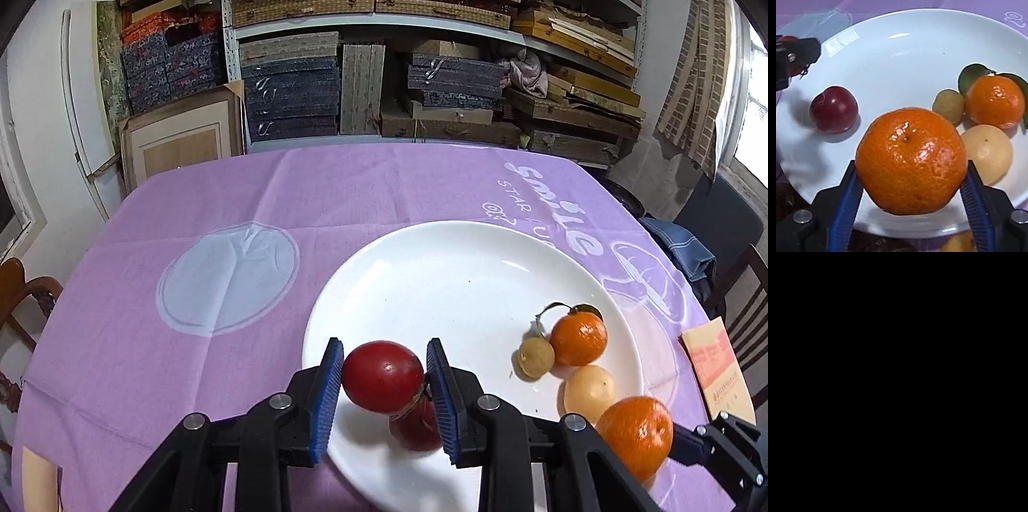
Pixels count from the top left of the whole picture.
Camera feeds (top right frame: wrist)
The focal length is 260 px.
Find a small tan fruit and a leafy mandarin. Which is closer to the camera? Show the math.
Small tan fruit: at (948, 104), depth ≈ 20.5 cm
Leafy mandarin: at (995, 102), depth ≈ 18.0 cm
Comparison: 18.0 < 20.5
Closer: leafy mandarin
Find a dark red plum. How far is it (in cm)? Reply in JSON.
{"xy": [833, 109], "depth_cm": 20.0}
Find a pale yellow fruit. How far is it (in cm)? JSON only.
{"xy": [988, 152], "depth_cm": 16.2}
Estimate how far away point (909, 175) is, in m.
0.091
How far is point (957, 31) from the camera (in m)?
0.291
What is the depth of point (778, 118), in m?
0.206
